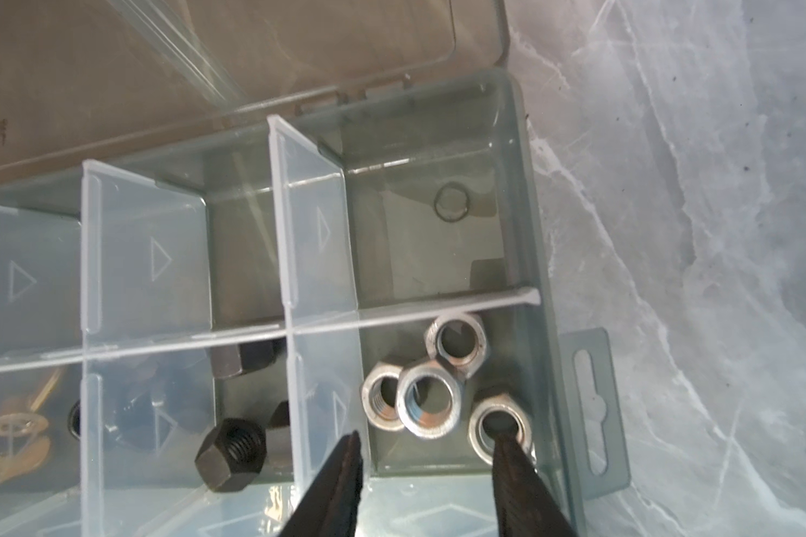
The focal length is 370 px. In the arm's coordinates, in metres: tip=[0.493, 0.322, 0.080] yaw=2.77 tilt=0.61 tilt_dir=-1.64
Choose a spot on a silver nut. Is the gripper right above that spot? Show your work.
Silver nut: at (498, 403)
Spot straight below the gripper: (445, 404)
Error right in the picture: about 0.019 m
Error up in the picture: about 0.000 m
Picture right, in the arm's axes = (cos(yaw), sin(yaw)) = (cos(2.77), sin(2.77)) = (-0.932, 0.363)
Picture up, in the arm's axes = (-sin(yaw), cos(yaw)) = (-0.363, -0.932)
Move = error right * picture right + error up * picture up = 0.019 * (-0.932, 0.363) + 0.000 * (-0.363, -0.932) = (-0.018, 0.007) m
New position = tip + move = (0.493, 0.322) + (-0.018, 0.007) = (0.475, 0.329) m
Length of the move = sqrt((-0.018)^2 + 0.007^2) = 0.019 m
Lined up (within 0.02 m)? 0.019 < 0.02, so yes
